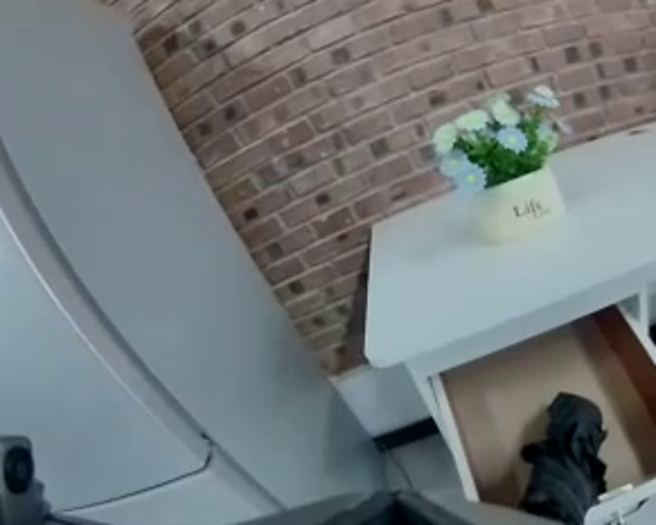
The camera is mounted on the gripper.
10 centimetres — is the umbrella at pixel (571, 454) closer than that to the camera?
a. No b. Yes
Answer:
a.
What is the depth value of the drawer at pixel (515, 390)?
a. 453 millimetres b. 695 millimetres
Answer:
a.
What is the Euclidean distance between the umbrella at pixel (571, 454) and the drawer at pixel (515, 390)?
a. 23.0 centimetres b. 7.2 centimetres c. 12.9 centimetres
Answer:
a.
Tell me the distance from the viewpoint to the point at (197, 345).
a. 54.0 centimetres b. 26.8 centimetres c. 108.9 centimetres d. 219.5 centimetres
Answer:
a.
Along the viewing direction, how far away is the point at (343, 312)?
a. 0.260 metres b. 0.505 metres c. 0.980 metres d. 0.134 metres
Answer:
c.
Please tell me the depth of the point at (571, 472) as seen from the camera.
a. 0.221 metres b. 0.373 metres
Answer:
a.
